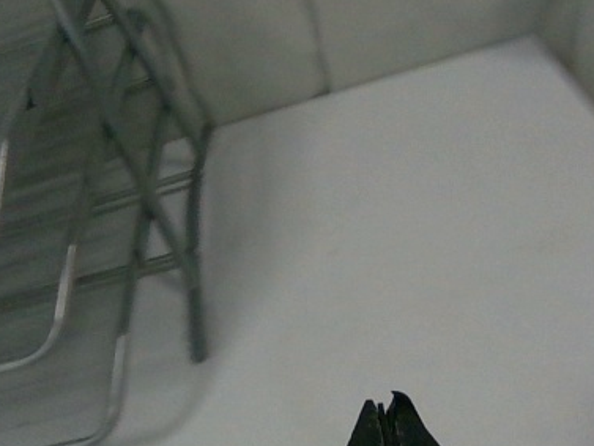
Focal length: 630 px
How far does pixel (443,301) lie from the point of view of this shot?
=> The range from the camera to pixel (443,301) is 38.2 cm.
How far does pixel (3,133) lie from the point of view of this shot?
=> The range from the camera to pixel (3,133) is 27.2 cm.
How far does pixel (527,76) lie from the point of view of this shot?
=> The range from the camera to pixel (527,76) is 53.3 cm.
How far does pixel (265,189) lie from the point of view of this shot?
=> The range from the camera to pixel (265,189) is 51.1 cm.
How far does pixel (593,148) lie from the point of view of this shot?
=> The range from the camera to pixel (593,148) is 44.8 cm.
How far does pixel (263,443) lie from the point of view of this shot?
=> The range from the camera to pixel (263,443) is 34.2 cm.
